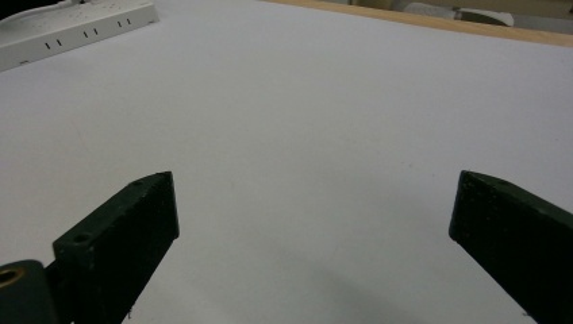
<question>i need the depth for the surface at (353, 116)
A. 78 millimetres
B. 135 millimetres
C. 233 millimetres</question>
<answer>C.</answer>
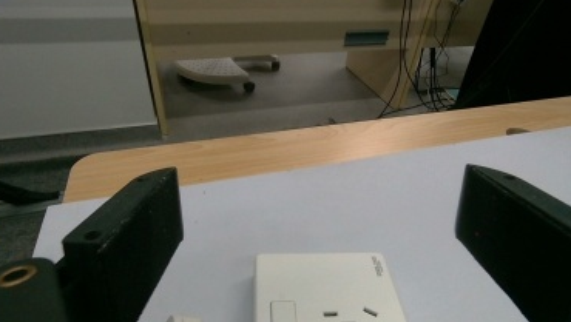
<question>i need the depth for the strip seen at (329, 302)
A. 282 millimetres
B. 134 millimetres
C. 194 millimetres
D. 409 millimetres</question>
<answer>C.</answer>
